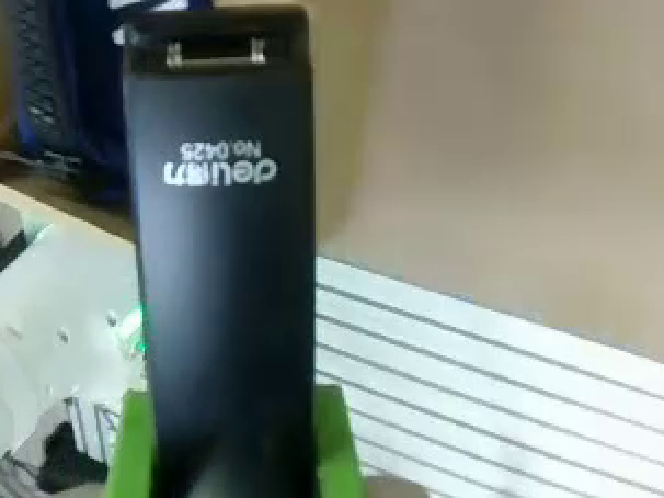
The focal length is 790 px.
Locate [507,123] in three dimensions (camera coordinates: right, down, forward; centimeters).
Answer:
(7.6, -5.3, 32.9)

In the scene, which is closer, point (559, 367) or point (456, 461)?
point (559, 367)

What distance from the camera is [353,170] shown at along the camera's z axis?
0.37m

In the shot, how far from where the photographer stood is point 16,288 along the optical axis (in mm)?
567

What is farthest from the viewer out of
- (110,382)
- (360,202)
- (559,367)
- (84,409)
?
(84,409)

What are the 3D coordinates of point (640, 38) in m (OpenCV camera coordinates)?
(0.123, -0.080, 0.286)

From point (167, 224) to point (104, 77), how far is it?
8.89 inches

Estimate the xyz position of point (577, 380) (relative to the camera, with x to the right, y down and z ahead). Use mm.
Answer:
(181, 94, 551)

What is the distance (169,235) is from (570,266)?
26.6 cm

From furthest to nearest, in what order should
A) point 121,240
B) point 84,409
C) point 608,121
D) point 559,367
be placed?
point 84,409 > point 559,367 > point 121,240 > point 608,121

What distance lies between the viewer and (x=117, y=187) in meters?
0.36

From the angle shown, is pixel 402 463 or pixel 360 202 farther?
pixel 402 463

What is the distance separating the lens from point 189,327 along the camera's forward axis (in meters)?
0.13

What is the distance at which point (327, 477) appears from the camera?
5.17 inches

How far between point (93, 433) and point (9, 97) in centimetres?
58.4

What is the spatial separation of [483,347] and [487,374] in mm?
24

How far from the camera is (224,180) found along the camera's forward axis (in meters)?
0.12

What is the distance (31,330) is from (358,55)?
0.35 m

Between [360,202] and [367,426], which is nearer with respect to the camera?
[360,202]

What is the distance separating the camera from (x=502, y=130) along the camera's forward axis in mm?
332

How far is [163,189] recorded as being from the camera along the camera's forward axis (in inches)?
4.69

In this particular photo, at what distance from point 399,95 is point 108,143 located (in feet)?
0.43

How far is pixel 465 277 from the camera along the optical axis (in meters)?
0.38
